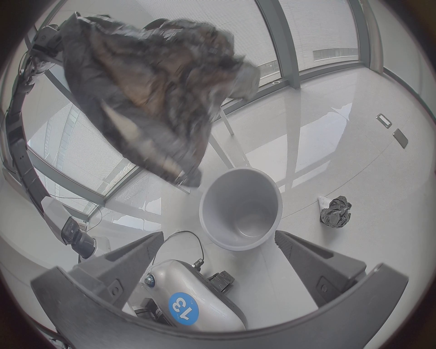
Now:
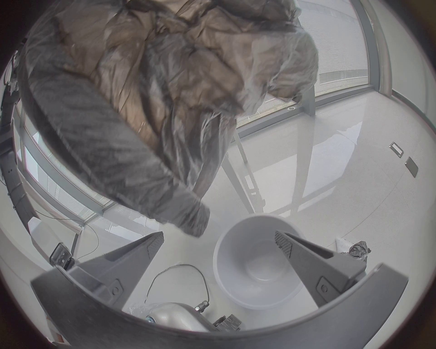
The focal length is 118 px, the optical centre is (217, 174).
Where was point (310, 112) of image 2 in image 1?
[294, 85]
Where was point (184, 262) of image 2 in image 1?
[182, 230]
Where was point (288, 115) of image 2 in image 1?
[273, 89]
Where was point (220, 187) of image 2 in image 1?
[210, 160]
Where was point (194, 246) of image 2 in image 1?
[190, 214]
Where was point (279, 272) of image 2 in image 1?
[265, 229]
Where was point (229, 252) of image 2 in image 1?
[215, 208]
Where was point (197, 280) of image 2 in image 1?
[195, 244]
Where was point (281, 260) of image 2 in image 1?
[267, 218]
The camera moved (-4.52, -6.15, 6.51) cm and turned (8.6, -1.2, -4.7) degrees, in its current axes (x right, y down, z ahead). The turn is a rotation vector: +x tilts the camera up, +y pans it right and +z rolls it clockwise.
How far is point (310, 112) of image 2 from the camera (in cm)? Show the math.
Same point in image 1: (294, 85)
Lens distortion: too large to triangulate
Depth by eye ≈ 74.6 cm
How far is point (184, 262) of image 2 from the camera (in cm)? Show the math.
Same point in image 1: (182, 230)
Lens distortion: too large to triangulate
Depth by eye ≈ 50.9 cm
